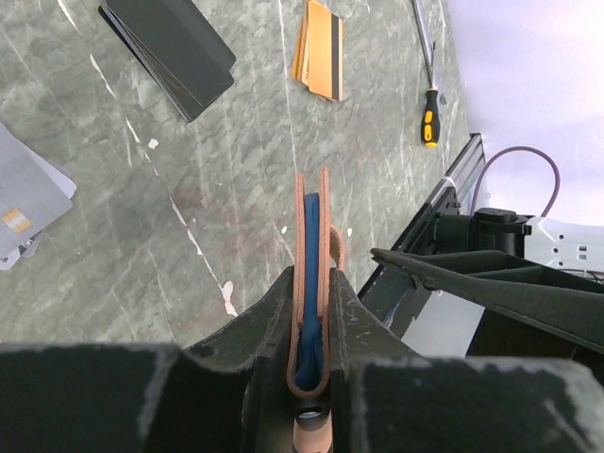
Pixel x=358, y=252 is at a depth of 48 cm.
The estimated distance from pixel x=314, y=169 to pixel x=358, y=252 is 12 cm.
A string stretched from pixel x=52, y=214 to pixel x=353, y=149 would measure 31 cm.
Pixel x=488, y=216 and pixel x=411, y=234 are 11 cm apart.
